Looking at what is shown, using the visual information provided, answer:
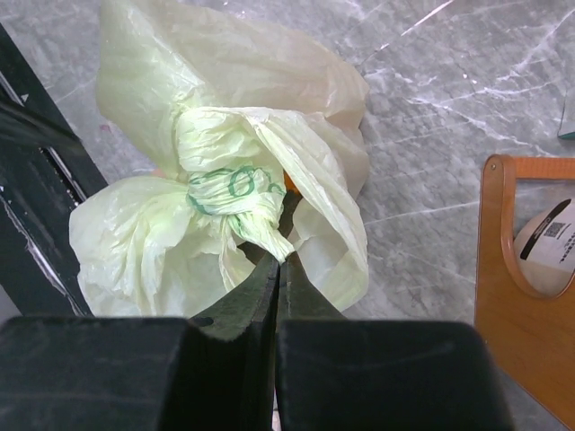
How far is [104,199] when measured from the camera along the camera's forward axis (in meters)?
0.167

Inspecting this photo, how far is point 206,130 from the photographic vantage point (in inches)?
5.03

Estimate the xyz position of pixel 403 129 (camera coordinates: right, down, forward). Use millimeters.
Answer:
(109, -83, 350)

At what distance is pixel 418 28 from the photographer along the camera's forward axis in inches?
13.59

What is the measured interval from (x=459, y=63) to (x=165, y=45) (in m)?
0.312

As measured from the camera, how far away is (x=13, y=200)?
0.365 m

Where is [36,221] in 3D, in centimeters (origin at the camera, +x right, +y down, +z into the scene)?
(-27.0, 0.8, 36.6)

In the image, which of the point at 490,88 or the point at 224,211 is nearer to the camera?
the point at 224,211

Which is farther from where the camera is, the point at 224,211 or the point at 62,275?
the point at 62,275

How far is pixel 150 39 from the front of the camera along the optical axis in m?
0.131

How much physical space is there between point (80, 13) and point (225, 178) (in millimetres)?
350

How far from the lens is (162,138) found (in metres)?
0.142

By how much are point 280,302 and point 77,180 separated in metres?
0.362

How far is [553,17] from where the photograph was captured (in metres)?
0.339

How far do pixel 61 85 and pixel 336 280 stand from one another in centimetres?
36.4

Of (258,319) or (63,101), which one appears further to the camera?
(63,101)

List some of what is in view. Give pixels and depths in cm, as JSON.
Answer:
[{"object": "knot", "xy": [269, 241], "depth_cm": 13.1}]

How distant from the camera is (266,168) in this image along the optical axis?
14.5 centimetres
